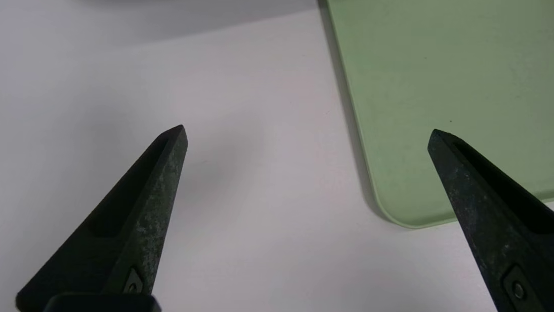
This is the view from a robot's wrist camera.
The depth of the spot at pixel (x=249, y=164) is 0.304 m.
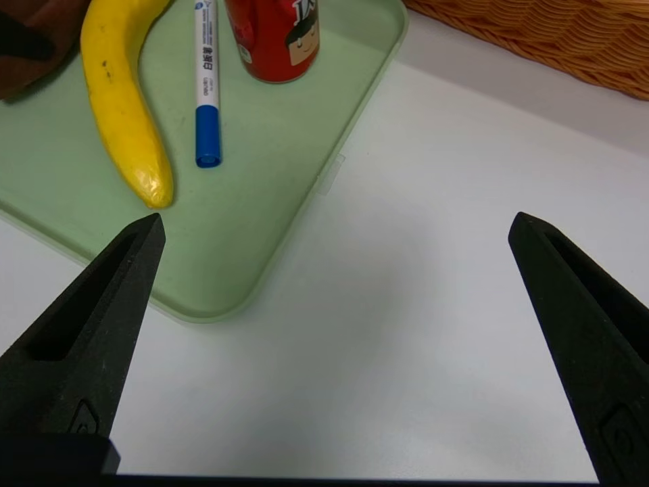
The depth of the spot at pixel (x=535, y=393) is 0.242 m.
